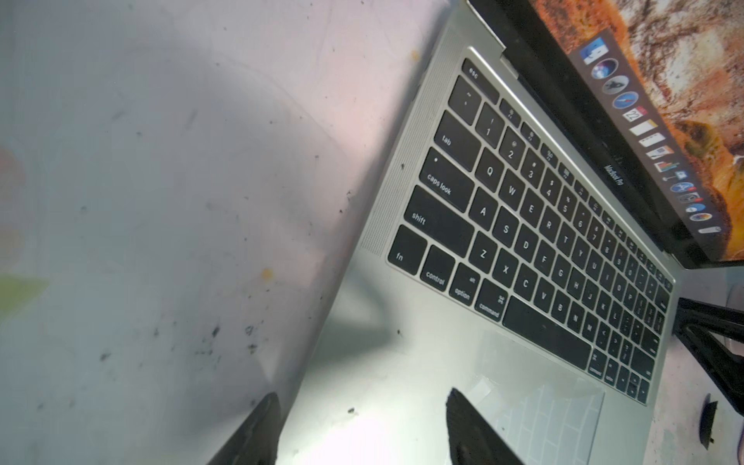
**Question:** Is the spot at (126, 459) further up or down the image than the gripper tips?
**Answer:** In the image, the spot at (126, 459) appears further down.

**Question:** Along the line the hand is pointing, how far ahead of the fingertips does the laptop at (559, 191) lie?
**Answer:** 0.095 m ahead.

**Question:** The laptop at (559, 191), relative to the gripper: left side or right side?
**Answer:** Easy: right.

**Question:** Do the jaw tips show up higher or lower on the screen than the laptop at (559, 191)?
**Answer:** In the photo, the jaw tips appear lower than the laptop at (559, 191).

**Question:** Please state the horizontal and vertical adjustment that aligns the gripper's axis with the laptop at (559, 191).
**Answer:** It's 0.120 m to the right and 0.045 m up.

